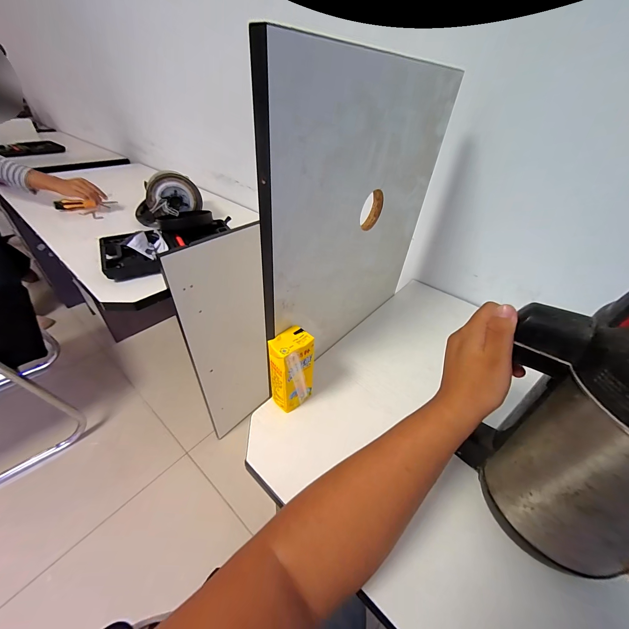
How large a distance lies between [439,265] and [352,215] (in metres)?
0.421

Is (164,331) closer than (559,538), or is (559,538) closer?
(559,538)

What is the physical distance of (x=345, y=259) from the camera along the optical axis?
0.432 m

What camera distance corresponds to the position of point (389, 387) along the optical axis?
0.476 meters

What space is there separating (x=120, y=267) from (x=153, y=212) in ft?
0.935

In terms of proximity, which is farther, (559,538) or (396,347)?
(396,347)

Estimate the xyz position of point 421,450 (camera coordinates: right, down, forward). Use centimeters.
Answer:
(9.4, 11.9, 24.4)

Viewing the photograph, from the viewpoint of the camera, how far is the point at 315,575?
21.8 cm

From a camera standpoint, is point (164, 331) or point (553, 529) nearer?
point (553, 529)

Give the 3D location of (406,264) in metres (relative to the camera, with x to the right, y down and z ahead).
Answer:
(0.250, -0.135, 0.758)

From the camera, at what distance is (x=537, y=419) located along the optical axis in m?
0.263

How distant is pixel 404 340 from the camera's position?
57.2 cm

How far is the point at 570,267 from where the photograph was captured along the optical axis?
526 mm

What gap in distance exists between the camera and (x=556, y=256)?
53.9 centimetres

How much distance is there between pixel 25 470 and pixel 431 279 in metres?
1.558

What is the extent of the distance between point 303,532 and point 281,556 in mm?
24

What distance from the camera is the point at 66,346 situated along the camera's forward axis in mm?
1484

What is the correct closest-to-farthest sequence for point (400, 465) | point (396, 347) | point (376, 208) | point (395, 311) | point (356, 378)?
point (400, 465), point (376, 208), point (356, 378), point (396, 347), point (395, 311)

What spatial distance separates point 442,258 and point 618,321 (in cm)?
52.8

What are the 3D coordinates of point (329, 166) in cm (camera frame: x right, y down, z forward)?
(1.6, -16.0, 30.0)

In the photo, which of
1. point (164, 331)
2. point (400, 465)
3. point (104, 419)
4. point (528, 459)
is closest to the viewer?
point (400, 465)

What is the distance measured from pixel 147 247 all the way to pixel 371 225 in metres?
0.647

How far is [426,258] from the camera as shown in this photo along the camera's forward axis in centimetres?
72.2
